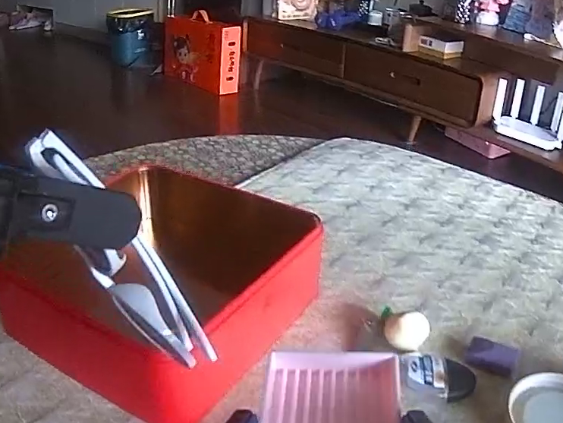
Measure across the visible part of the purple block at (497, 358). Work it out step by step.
True size ≈ 3.9 cm
Edges: (464, 348), (516, 365)
Apparent size = √((516 − 464)² + (365 − 348)²) = 55 px
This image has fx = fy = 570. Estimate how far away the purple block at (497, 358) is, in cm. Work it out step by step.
Depth = focal length × true size / apparent size = 570 × 3.9 / 55 = 40.4 cm
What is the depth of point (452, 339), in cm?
41.1
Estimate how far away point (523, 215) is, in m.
0.588
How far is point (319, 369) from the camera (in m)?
0.156
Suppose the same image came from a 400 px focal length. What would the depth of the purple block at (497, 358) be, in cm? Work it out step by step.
Depth = focal length × true size / apparent size = 400 × 3.9 / 55 = 28.4 cm
